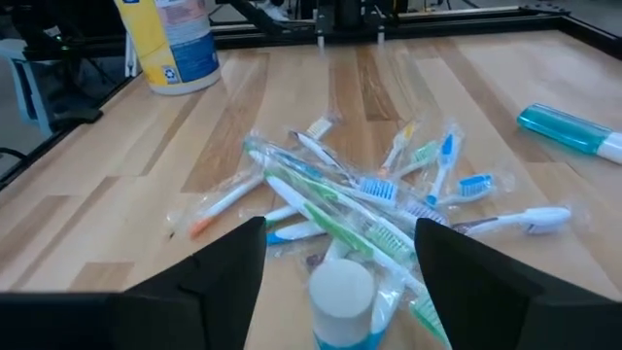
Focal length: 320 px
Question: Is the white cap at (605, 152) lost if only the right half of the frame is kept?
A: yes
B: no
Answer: B

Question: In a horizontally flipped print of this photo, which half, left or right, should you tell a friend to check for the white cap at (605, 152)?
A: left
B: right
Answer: A

